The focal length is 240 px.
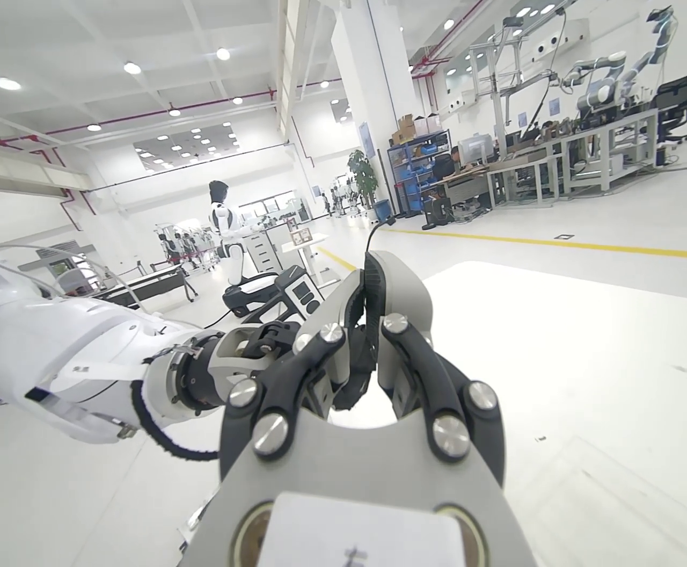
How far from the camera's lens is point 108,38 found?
12.393 ft

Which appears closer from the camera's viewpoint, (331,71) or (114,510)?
(114,510)

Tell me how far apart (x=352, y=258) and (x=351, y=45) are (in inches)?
149.91

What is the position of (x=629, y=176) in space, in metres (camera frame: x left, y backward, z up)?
(-3.699, -3.338, 1.238)

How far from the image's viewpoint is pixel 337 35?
4388mm

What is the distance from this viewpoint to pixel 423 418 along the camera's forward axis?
61 millimetres

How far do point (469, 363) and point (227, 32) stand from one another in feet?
22.066

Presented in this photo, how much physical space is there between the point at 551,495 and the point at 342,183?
21.184 feet

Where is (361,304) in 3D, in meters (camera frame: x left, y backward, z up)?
(0.001, -0.113, -0.018)

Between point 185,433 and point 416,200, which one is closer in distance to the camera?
point 185,433

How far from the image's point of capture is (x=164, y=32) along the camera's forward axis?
4.072 m

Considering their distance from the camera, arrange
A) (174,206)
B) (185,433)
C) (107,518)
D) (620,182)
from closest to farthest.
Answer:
(107,518) < (185,433) < (620,182) < (174,206)

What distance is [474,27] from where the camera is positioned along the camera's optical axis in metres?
5.305

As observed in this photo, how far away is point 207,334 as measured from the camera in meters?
0.226

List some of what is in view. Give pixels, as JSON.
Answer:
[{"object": "thin black zip tie", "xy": [390, 220]}]

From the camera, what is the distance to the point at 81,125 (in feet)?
16.618

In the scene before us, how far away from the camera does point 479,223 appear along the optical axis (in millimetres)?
3450

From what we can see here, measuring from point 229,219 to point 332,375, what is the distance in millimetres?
2966
